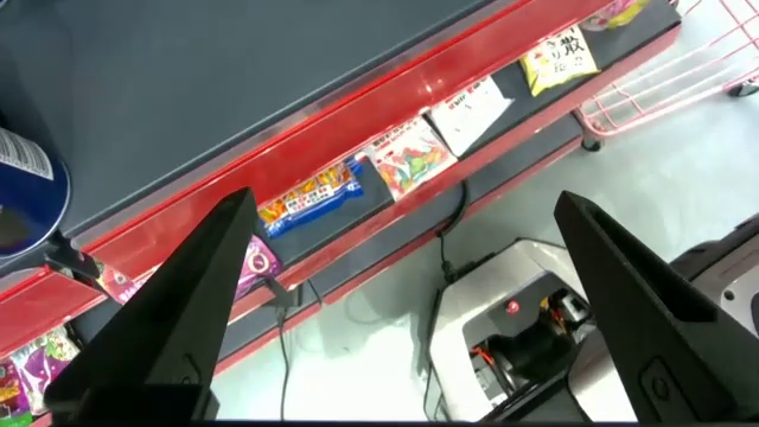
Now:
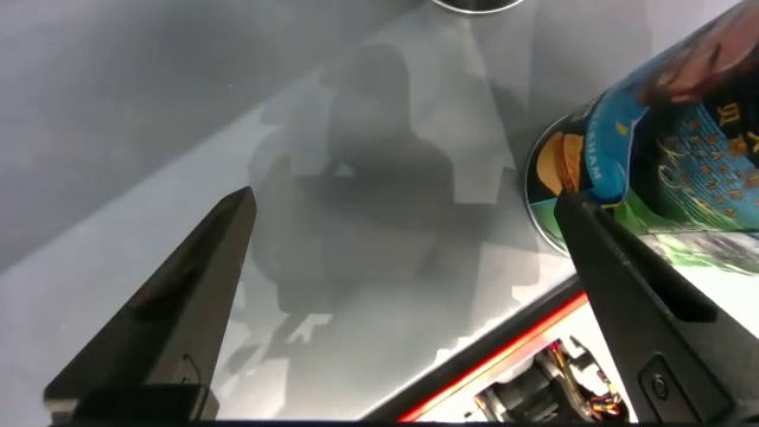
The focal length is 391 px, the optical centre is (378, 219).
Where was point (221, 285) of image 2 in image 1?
on the gripper
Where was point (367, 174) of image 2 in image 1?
out of view
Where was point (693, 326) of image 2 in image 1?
on the gripper
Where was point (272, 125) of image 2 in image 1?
out of view
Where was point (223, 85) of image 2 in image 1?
out of view
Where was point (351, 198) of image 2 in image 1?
out of view
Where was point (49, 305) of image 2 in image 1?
out of view
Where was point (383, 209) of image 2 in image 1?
out of view
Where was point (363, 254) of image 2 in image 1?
out of view
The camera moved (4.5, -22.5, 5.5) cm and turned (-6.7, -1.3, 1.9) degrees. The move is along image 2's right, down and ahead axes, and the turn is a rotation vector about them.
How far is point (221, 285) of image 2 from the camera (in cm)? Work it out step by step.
Match in image 1: it moves with the camera, so can't triangulate
Estimated depth ≈ 10.2 cm
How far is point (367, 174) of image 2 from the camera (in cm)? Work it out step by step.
Match in image 1: out of view, so can't triangulate
Estimated depth ≈ 17.0 cm
